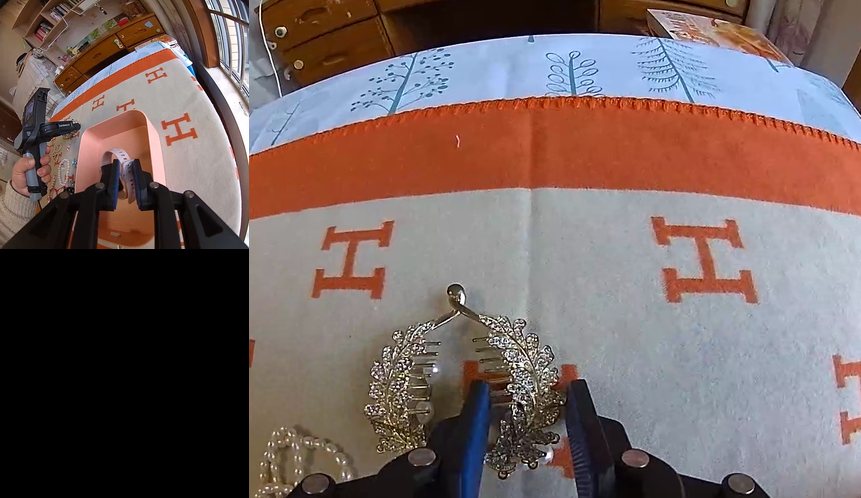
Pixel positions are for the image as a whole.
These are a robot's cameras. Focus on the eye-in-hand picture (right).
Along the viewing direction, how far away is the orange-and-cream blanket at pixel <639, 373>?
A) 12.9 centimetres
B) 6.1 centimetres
A
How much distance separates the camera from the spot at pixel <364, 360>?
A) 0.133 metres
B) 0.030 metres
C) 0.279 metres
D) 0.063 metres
A
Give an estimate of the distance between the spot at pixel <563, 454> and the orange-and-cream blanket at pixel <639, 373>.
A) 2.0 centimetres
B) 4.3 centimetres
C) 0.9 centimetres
B
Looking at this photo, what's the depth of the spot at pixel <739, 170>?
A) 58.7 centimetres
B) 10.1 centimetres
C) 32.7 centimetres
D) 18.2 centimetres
D
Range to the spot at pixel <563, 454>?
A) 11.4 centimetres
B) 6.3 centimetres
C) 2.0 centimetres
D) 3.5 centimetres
A
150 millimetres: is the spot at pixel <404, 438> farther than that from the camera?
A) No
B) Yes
A
